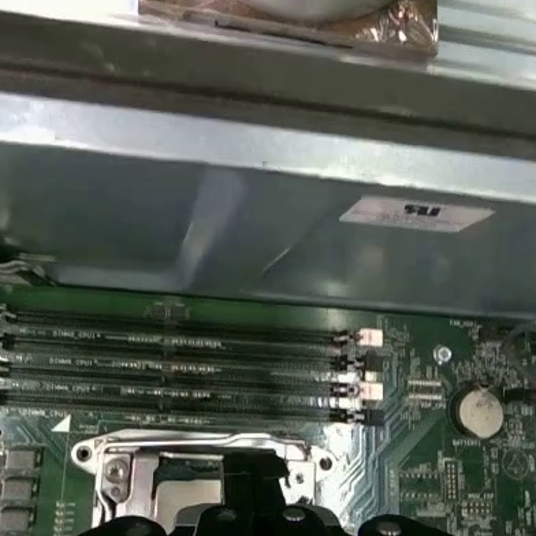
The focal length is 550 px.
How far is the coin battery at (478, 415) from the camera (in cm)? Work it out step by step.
True size ~ 2.0 cm
Edge pixels: (478, 387), (478, 438)
Apparent size = 438 - 387 = 51 px
Depth = focal length * true size / apparent size = 550 * 2.0 / 51 = 21.6 cm
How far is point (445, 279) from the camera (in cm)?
17.9
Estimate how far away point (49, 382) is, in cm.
20.5
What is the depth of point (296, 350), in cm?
22.2
